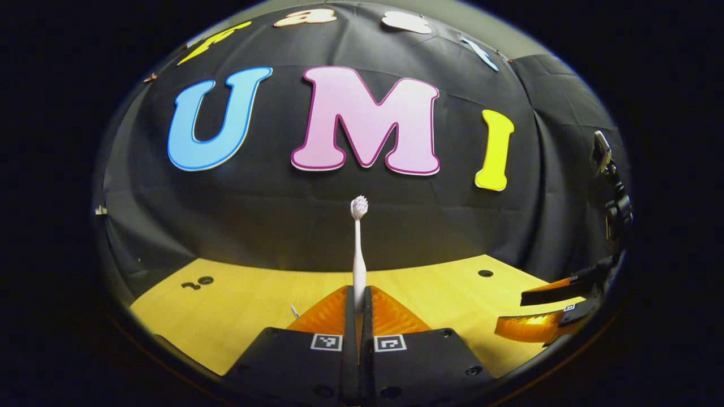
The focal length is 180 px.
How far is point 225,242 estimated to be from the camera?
0.400m

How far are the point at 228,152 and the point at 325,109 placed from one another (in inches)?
9.87

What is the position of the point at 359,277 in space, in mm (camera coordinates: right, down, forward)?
(-1, 63, 137)

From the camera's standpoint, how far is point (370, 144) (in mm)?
387

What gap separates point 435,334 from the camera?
61 millimetres

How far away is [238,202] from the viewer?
0.373 meters

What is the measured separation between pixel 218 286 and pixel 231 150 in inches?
14.95

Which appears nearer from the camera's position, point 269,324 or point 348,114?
point 269,324

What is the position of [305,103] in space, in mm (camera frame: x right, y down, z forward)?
(-124, -268, 331)

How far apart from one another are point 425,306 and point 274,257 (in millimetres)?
407

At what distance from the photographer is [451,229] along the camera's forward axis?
49.7cm

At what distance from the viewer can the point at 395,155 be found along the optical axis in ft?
1.319

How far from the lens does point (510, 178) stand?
480 millimetres

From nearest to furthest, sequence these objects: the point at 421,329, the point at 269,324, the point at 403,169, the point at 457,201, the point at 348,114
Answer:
the point at 421,329 → the point at 269,324 → the point at 348,114 → the point at 403,169 → the point at 457,201

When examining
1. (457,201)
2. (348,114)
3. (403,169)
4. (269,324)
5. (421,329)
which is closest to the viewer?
(421,329)

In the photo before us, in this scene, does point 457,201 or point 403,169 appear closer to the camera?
point 403,169

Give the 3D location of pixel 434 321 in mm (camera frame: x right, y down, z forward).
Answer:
(144, 254, 269)

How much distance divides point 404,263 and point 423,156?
345mm

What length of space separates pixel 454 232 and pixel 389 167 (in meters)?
0.311

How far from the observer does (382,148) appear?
39.4 centimetres

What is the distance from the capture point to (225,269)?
1.293 ft

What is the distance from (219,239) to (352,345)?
1.697 feet

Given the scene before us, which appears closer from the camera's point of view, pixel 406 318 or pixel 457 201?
pixel 406 318
